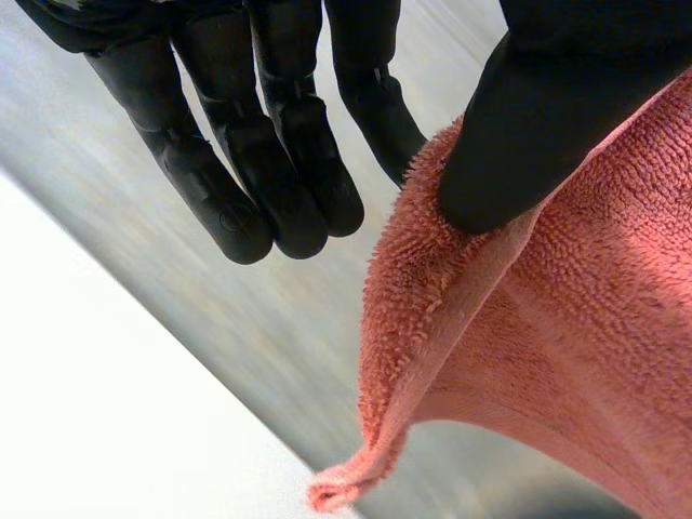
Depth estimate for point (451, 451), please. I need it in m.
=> 0.589 m.
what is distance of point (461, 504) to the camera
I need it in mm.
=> 592 mm.
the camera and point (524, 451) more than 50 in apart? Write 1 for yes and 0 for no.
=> 0
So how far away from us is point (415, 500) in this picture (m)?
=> That's 0.603 m.
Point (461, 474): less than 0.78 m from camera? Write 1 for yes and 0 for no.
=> 1
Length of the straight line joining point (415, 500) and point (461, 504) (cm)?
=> Close to 6.3 cm.
